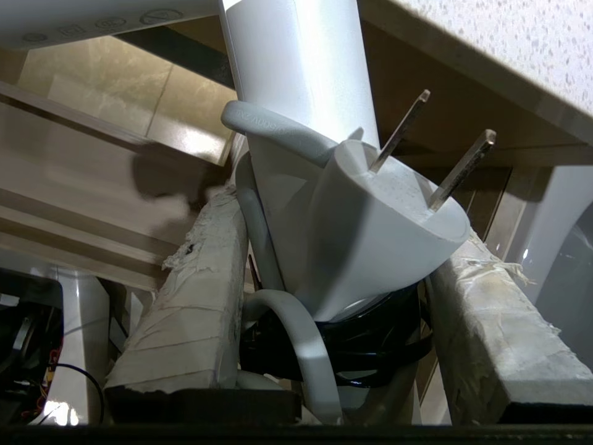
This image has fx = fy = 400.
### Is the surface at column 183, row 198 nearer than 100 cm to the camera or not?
Yes.

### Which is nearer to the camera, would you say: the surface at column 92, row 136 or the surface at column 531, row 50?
The surface at column 531, row 50.

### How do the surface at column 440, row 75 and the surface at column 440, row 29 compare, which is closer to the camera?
The surface at column 440, row 29.

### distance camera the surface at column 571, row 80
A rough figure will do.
~34 cm.

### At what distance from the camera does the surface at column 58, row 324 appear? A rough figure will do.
~79 cm.

